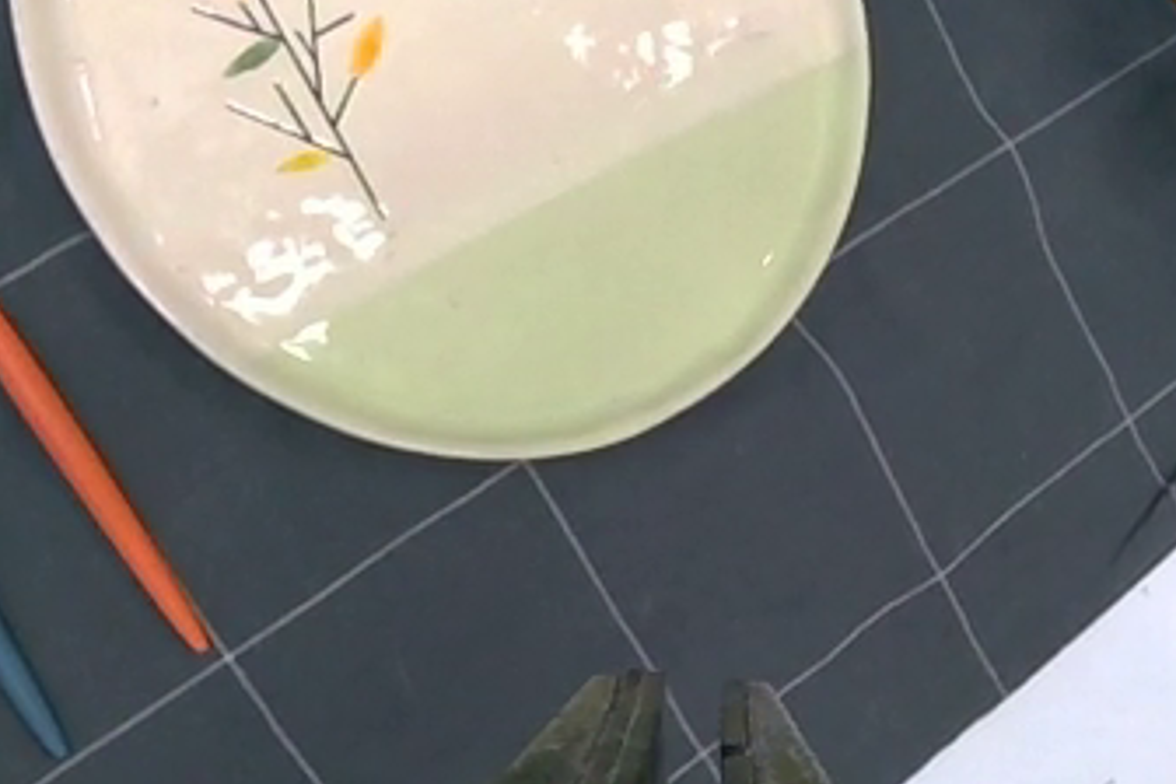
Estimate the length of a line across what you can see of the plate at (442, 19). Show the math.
Physical span ≈ 20.9 cm
Opposite edges: (26, 77), (866, 77)
Span in the image = 866 - 26 = 840 px
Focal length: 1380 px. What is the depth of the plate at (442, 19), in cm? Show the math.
Distance = focal length × physical span / span in the image = 1380 × 20.9 / 840 = 34.3 cm
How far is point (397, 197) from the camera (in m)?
0.332
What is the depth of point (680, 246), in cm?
36.2
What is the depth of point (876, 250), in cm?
39.1
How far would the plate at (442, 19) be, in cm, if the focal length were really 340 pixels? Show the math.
Distance = focal length × physical span / span in the image = 340 × 20.9 / 840 = 8.5 cm
